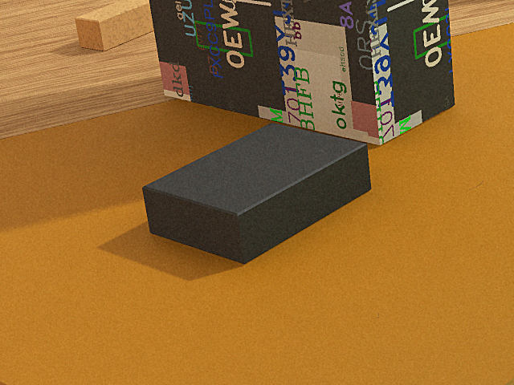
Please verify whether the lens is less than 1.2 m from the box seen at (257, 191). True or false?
True.
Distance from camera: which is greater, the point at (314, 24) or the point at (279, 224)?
The point at (314, 24).
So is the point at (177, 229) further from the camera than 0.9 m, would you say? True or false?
False.
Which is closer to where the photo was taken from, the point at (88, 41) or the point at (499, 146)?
The point at (499, 146).
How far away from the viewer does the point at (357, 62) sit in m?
0.609 m.
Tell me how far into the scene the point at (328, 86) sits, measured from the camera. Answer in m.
0.630 m.
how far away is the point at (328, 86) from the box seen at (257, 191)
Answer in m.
0.119 m.
